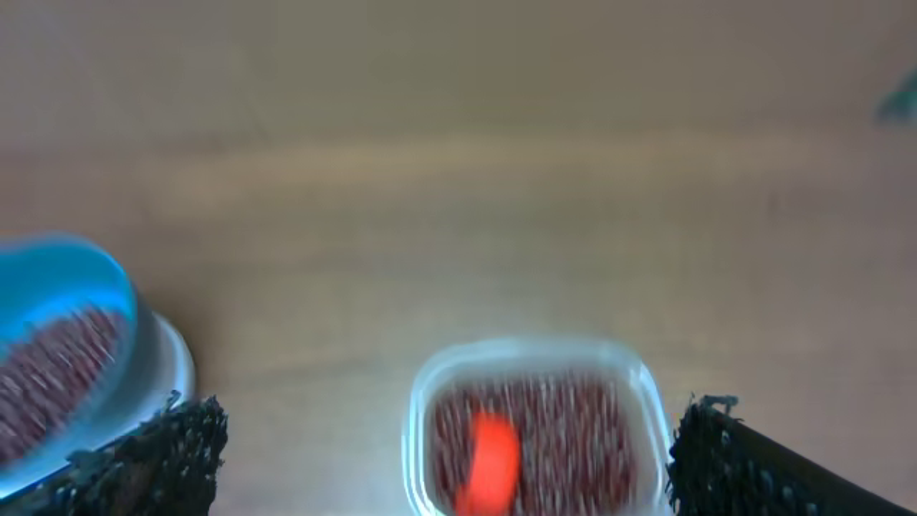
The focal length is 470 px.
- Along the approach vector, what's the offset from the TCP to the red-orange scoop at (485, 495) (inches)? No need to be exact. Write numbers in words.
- five inches
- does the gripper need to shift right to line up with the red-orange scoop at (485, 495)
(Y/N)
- Y
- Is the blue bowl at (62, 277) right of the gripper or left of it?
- left
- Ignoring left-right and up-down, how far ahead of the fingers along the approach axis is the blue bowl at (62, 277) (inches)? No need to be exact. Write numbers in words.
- nine inches
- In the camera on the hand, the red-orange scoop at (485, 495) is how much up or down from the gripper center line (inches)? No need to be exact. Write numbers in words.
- down: seven inches
